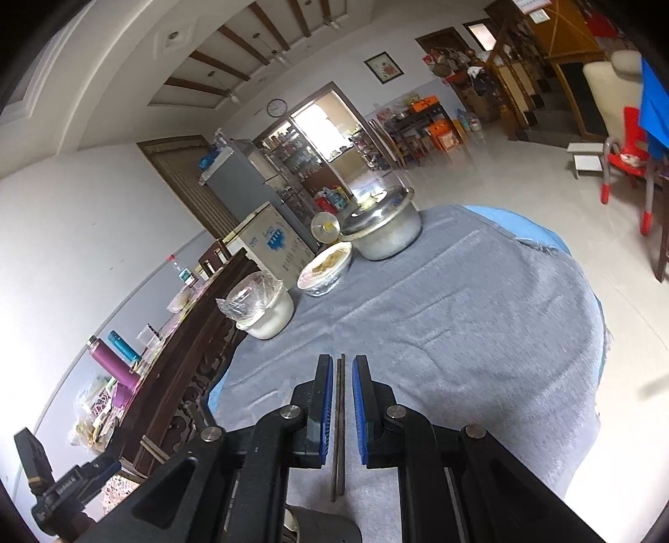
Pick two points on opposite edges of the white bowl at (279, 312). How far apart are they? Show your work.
True span ≈ 15.0 cm
Edges: (249, 333), (292, 300)
Apparent span = √((292 − 249)² + (333 − 300)²) = 54 px
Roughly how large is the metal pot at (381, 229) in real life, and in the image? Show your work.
True span ≈ 17.3 cm
Edges: (352, 243), (416, 208)
Apparent span = √((416 − 352)² + (243 − 208)²) = 73 px
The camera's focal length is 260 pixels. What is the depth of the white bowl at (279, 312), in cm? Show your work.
Distance from the camera = focal length × true span / apparent span = 260 × 15.0 / 54 = 72.2 cm
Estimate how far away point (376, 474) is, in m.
0.242
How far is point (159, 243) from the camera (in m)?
1.821
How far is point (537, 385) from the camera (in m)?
0.196
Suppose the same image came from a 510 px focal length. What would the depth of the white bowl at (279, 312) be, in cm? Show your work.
Distance from the camera = focal length × true span / apparent span = 510 × 15.0 / 54 = 141.7 cm
